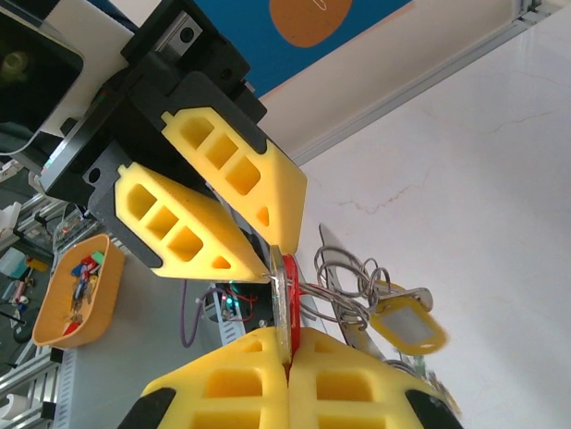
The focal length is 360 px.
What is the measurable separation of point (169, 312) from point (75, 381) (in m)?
0.24

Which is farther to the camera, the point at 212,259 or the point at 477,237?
the point at 477,237

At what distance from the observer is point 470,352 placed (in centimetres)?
44.4

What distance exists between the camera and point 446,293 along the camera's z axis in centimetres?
49.7

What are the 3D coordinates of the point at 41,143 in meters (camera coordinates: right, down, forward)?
(-0.287, -0.083, 0.423)

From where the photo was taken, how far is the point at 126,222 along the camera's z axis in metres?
0.13

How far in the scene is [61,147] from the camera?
142mm

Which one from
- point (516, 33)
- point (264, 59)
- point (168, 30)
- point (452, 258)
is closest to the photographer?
point (168, 30)

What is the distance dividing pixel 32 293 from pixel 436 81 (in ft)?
9.21

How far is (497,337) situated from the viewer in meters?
0.44

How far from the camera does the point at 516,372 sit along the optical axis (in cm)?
41.3

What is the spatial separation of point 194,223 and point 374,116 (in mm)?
722

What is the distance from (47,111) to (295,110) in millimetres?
711

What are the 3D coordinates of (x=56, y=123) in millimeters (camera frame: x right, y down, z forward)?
(-88, -35, 138)

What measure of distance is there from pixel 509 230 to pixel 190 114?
51.9 centimetres

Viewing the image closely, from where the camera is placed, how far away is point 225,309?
642mm

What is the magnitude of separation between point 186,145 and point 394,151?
2.018ft

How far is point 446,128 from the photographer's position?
0.66 meters

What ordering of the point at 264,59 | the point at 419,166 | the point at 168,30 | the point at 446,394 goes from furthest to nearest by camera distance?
the point at 264,59, the point at 419,166, the point at 446,394, the point at 168,30

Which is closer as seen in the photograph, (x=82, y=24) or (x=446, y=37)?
(x=82, y=24)

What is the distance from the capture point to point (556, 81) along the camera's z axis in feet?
2.01

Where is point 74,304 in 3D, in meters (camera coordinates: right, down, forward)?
(-0.484, 0.206, 0.823)

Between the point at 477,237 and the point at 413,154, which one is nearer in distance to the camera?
the point at 477,237
